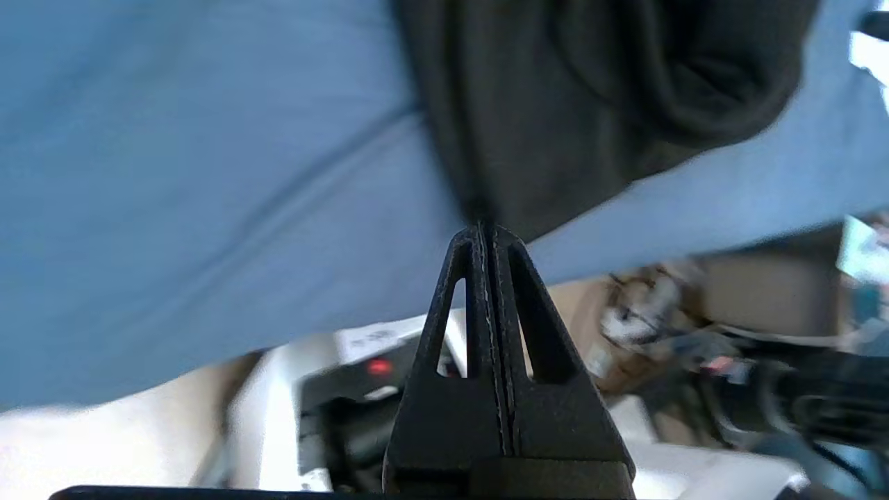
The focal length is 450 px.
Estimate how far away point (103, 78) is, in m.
0.25
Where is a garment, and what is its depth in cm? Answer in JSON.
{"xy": [590, 91], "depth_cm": 41.5}
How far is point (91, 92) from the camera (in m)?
0.25
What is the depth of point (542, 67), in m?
0.38
